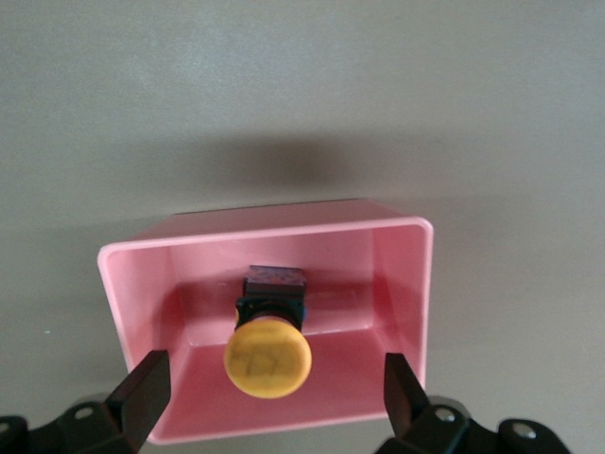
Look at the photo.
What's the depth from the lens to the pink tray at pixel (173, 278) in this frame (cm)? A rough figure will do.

About 23 centimeters from the camera.

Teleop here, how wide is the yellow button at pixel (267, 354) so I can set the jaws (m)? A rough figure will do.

Probably around 0.04 meters.

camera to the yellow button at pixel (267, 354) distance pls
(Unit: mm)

Roughly 159 millimeters from the viewpoint.

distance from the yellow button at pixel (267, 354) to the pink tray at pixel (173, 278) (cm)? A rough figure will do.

My estimate is 10 centimeters.

